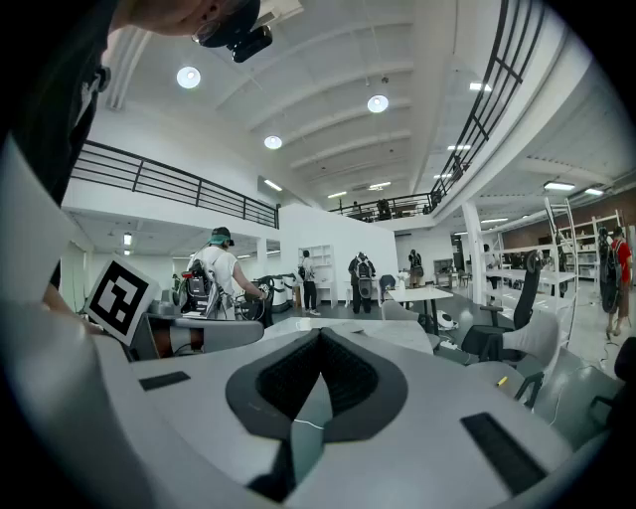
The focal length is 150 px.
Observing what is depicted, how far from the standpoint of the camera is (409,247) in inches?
235.53

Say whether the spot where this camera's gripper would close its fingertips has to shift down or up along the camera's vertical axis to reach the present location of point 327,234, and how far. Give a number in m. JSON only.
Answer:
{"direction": "up", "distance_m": 0.727}

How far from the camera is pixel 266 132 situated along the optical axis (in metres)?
4.565

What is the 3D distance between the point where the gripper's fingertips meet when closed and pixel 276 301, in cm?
427.3

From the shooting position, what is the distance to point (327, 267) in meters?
4.565

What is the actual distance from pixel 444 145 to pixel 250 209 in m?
8.281

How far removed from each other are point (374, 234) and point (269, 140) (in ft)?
13.925

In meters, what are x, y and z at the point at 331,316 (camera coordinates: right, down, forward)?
(0.251, 1.455, 3.410)

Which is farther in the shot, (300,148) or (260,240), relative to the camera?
(300,148)

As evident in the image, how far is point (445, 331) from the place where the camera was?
182.4cm

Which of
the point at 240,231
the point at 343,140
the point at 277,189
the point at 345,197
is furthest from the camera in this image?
the point at 345,197

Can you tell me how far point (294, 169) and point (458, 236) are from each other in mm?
8805

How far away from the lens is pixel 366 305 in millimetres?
3373

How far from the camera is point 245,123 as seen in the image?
156.26 inches

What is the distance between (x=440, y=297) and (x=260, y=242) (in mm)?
4771

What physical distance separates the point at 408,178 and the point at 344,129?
16.163 feet

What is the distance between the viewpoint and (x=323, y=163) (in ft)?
21.383

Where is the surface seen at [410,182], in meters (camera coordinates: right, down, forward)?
(5.053, -4.101, 7.205)

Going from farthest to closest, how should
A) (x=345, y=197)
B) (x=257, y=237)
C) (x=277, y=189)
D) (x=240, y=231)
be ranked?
(x=345, y=197) > (x=277, y=189) > (x=257, y=237) > (x=240, y=231)

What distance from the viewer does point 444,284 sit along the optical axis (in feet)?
17.753

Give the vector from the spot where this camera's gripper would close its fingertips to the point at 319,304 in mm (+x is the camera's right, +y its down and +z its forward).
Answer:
(-35, 1496, 4469)

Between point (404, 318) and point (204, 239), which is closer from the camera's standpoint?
point (404, 318)

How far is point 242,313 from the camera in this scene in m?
1.875

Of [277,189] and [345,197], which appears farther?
[345,197]

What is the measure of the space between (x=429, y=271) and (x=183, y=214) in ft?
28.215

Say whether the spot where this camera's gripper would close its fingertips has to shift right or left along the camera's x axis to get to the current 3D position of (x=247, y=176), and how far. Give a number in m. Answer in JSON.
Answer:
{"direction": "left", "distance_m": 2.550}

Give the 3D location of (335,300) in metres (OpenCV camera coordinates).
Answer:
(0.435, 1.355, 4.361)
